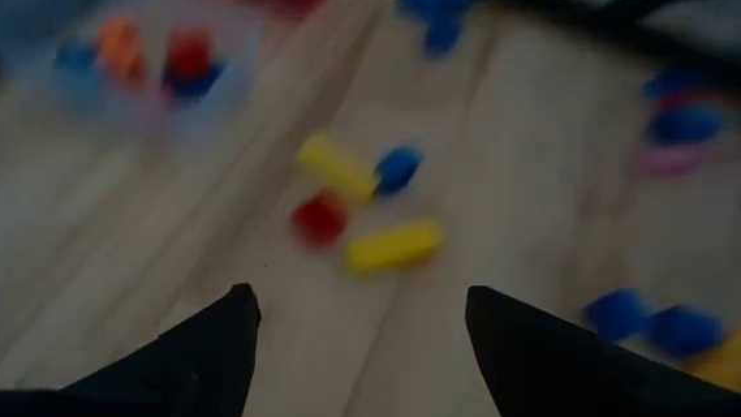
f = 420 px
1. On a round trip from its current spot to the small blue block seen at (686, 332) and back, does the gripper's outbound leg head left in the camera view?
No
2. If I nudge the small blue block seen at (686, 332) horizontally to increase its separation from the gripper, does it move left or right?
Right
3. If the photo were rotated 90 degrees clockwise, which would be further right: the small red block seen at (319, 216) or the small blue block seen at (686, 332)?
The small red block
